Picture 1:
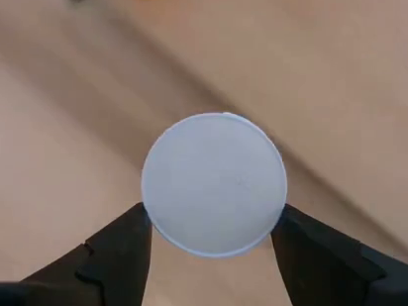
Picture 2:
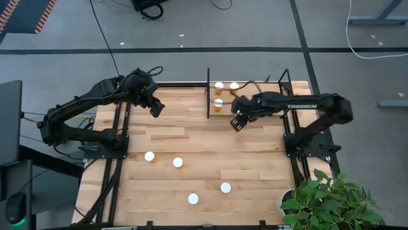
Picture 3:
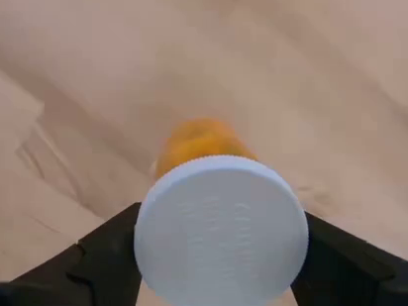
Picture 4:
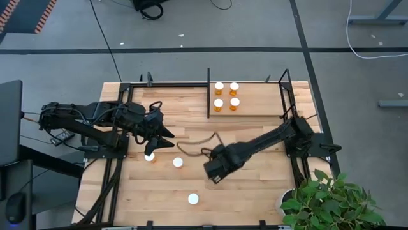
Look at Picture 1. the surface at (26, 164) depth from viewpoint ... 237 mm
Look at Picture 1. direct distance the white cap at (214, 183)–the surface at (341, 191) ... 143 mm
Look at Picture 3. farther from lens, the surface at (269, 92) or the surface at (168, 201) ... The surface at (269, 92)
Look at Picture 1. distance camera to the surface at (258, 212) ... 98 mm
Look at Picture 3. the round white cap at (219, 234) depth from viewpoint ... 77 mm
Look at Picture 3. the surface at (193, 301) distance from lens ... 81 mm
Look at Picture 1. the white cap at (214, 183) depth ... 98 mm
